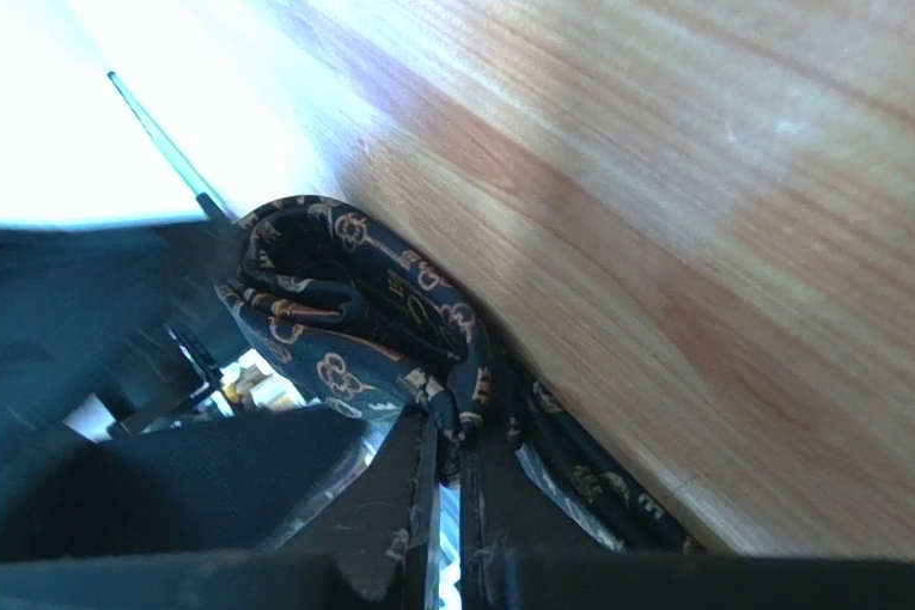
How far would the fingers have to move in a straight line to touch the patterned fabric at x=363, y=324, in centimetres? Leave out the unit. 2.7
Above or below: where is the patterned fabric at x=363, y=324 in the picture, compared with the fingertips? above
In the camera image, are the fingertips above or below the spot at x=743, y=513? above
